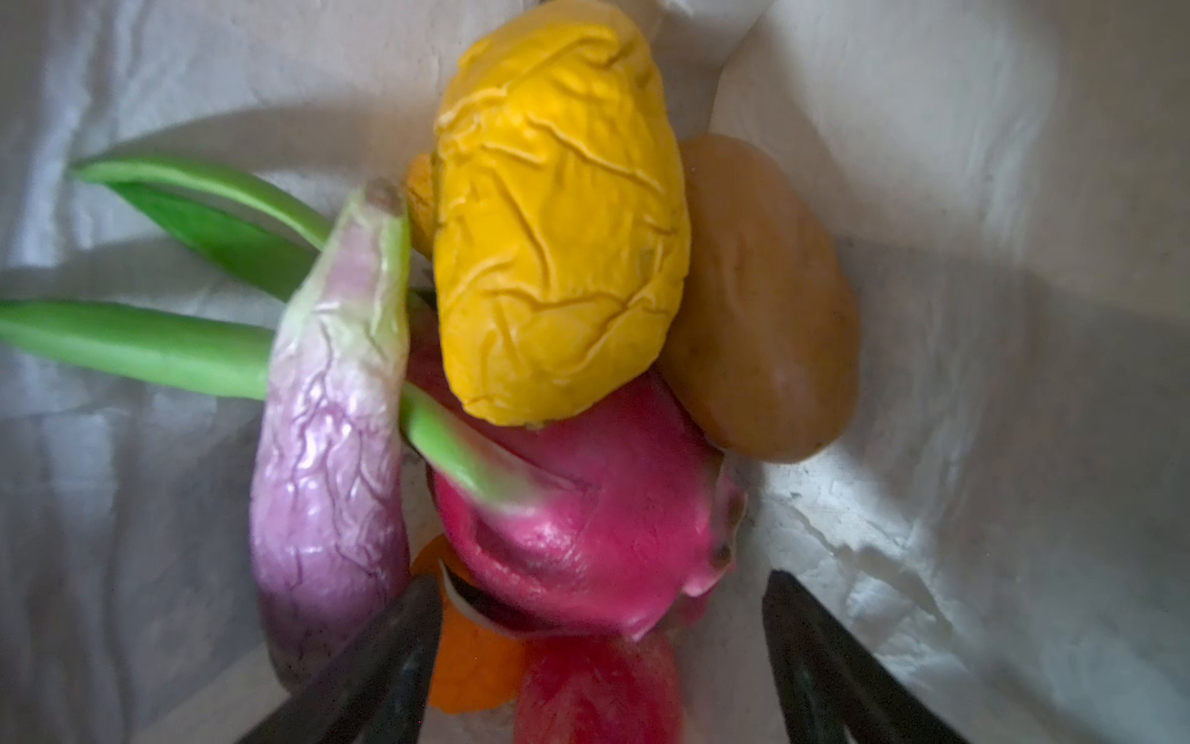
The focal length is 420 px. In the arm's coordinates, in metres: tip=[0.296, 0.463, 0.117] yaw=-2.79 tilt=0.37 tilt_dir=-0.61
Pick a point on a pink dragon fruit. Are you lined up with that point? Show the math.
Pink dragon fruit: pixel (580, 515)
Going straight down, the gripper lands at: (605, 567)
Gap right in the image ≈ -0.006 m
Gap up in the image ≈ 0.012 m
Image right, in the arm's axes = (cos(yaw), sin(yaw)) = (cos(-2.79), sin(-2.79)) = (-0.939, -0.344)
Image up, in the arm's axes = (-sin(yaw), cos(yaw)) = (0.344, -0.939)
Move = gap right × image right + gap up × image up = -0.006 × (-0.939, -0.344) + 0.012 × (0.344, -0.939) = (0.010, -0.009) m
Goal = tip + move = (0.296, 0.463) + (0.010, -0.009) = (0.306, 0.454) m
Distance to move = √(0.010² + (-0.009)²) = 0.013 m
Lined up (within 0.02 m)? 0.013 < 0.02, so yes
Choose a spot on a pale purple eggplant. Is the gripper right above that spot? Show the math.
Pale purple eggplant: pixel (329, 438)
Going straight down, the gripper lands at: (605, 567)
Gap right in the image ≈ -0.049 m
Gap up in the image ≈ 0.037 m
Image right, in the arm's axes = (cos(yaw), sin(yaw)) = (cos(-2.79), sin(-2.79)) = (-0.939, -0.344)
Image up, in the arm's axes = (-sin(yaw), cos(yaw)) = (0.344, -0.939)
Move = gap right × image right + gap up × image up = -0.049 × (-0.939, -0.344) + 0.037 × (0.344, -0.939) = (0.059, -0.018) m
Goal = tip + move = (0.296, 0.463) + (0.059, -0.018) = (0.355, 0.445) m
Distance to move = √(0.059² + (-0.018)²) = 0.062 m
Lined up (within 0.02 m)? 0.062 ≥ 0.02, so no
